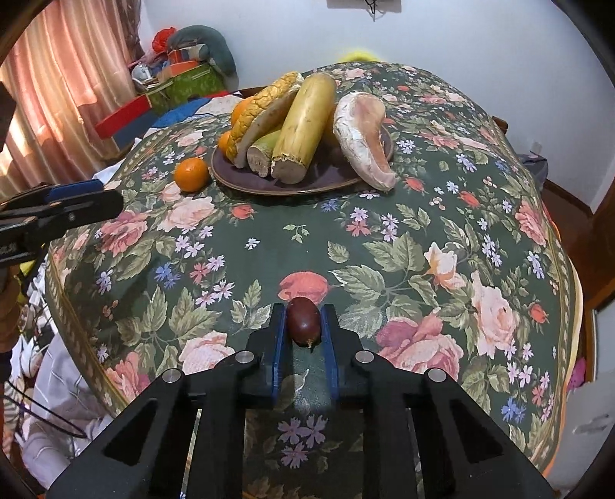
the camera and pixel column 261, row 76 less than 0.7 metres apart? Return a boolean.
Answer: False
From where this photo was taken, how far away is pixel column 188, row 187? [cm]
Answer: Approx. 21.1 centimetres
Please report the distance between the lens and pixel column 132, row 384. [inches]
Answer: Approx. 3.9 inches
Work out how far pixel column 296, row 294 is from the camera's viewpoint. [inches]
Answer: Approx. 5.4 inches
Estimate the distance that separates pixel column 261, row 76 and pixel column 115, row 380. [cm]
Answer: Approx. 179.0 centimetres
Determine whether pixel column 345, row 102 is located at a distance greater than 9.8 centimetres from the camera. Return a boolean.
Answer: True
